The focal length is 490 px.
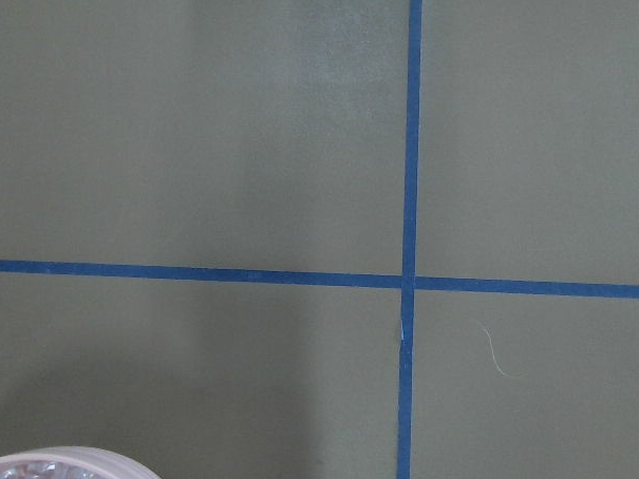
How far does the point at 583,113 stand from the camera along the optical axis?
15.25 inches

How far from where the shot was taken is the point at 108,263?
15.53 inches

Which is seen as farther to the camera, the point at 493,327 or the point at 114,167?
the point at 114,167

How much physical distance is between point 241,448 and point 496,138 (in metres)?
0.315

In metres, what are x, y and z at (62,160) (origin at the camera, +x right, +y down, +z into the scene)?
(-0.213, -0.065, 0.404)

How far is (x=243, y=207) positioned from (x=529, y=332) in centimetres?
24.3

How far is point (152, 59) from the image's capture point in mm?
408

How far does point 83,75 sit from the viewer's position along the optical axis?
1.343 feet

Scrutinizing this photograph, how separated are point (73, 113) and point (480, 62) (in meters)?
0.339

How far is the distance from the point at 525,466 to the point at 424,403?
8.7cm

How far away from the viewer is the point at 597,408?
36.8 cm

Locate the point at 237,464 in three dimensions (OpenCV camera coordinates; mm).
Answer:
(-63, 173, 376)

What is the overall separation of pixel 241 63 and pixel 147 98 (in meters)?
0.084

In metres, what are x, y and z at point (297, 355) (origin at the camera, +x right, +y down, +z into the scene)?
(-0.017, 0.090, 0.381)

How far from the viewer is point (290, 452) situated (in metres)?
0.375

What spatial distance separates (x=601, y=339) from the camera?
372mm

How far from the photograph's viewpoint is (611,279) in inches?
14.78

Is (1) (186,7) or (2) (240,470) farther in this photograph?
(1) (186,7)

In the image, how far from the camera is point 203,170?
0.398 m

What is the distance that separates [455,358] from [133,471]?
9.34 inches
